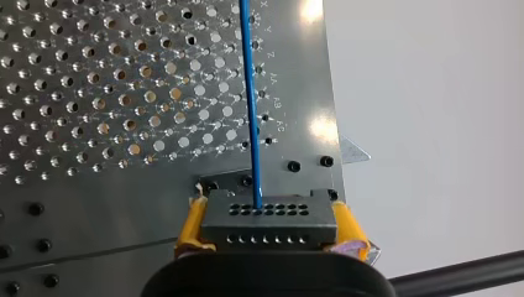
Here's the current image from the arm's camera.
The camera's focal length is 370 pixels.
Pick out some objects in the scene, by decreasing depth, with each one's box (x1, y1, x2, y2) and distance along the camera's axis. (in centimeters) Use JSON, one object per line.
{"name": "black tube", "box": [389, 251, 524, 297], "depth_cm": 38.8}
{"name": "black screw", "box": [320, 156, 334, 167], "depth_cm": 32.4}
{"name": "black screw", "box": [288, 161, 302, 173], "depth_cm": 32.2}
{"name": "black screw", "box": [241, 176, 253, 187], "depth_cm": 31.2}
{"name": "black screw", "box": [43, 275, 59, 288], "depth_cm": 30.4}
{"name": "black screw", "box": [36, 239, 52, 252], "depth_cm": 30.0}
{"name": "perforated metal plate", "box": [0, 0, 344, 272], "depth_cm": 29.9}
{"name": "black screw", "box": [0, 245, 12, 260], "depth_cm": 29.7}
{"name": "black screw", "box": [28, 203, 44, 217], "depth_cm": 29.7}

